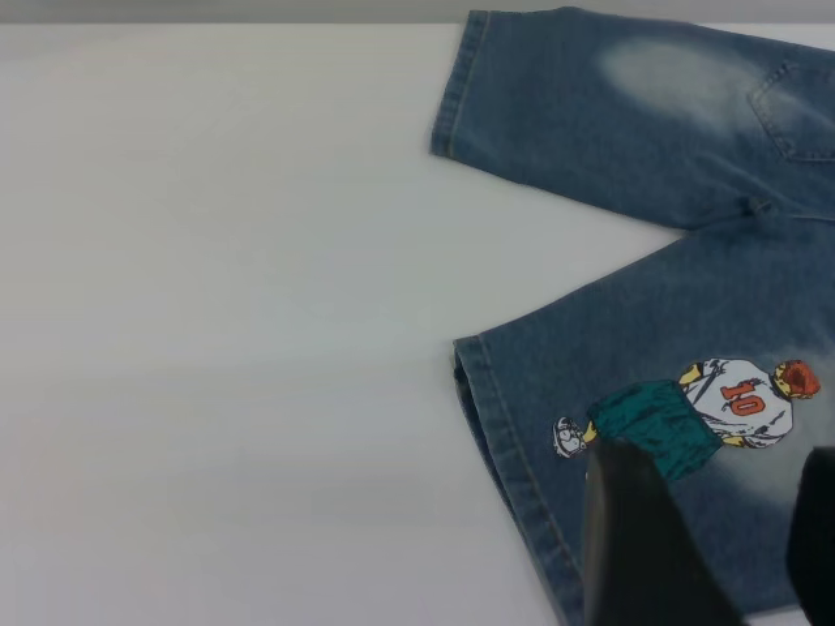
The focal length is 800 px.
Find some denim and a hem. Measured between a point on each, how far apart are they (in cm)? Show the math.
Denim: at (694, 355), depth ≈ 49.9 cm
Hem: at (479, 391), depth ≈ 47.8 cm
Offset in the image plane ≈ 13.7 cm
Depth offset = 49.9 - 47.8 = 2.1 cm
Total distance = √(offset in the image plane² + depth offset²) = √(13.7² + 2.1²) = 13.9 cm
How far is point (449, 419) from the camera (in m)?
0.476
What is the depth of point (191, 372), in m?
0.487
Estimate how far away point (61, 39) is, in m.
0.665
